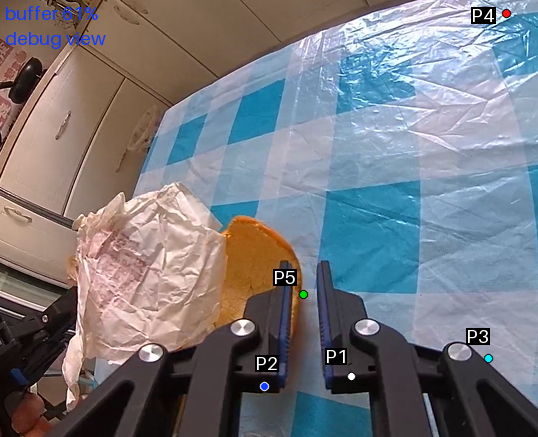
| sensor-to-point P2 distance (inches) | 3 |
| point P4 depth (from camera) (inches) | 4 |
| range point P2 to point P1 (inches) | 1 |
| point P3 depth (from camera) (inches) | 3 |
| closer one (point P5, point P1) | point P1 |
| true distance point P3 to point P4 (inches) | 8 |
